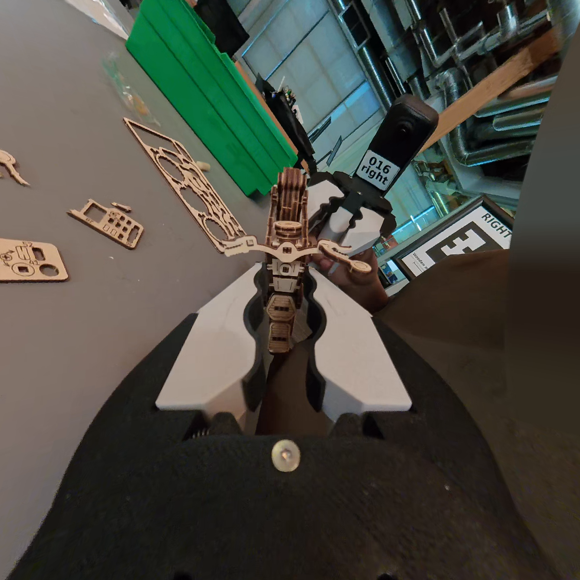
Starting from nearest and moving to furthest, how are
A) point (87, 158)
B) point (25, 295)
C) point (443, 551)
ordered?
point (443, 551) → point (25, 295) → point (87, 158)

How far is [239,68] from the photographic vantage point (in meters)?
1.371

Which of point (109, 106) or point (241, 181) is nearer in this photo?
point (109, 106)

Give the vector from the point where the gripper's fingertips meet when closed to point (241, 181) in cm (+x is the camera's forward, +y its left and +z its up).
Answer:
(27.8, 8.6, 17.7)

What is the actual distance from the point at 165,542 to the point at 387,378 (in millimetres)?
59

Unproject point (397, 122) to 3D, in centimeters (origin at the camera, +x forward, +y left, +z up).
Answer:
(22.4, -9.9, 15.4)

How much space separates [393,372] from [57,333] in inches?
5.59

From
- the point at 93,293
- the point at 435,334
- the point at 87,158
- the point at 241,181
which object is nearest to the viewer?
the point at 93,293

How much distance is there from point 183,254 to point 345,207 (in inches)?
6.53

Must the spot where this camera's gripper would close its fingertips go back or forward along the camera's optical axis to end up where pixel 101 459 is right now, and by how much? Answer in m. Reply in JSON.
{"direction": "back", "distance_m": 0.100}

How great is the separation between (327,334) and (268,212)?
0.453 meters

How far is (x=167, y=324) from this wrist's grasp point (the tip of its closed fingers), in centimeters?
9.0

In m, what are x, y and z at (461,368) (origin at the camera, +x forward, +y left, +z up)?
(0.190, -0.134, -0.062)

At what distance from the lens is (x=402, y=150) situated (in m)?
0.237

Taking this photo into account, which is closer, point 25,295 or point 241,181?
point 25,295

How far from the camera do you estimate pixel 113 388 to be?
11.7cm

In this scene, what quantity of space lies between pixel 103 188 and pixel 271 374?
0.666 feet

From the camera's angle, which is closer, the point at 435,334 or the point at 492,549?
the point at 492,549

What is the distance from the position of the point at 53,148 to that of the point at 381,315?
0.324 meters

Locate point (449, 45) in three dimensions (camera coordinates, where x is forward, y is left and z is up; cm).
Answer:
(310.9, -204.0, 312.0)

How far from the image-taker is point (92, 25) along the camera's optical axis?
0.309m

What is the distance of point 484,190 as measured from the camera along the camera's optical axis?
3.293m

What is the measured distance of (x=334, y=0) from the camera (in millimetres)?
4329

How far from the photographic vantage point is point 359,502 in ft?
0.145

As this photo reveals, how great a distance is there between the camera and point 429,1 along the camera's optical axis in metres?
2.975

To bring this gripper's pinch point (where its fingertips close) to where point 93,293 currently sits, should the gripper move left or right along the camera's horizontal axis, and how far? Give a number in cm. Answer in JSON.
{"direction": "left", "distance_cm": 10.7}

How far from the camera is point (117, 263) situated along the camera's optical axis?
0.509 feet
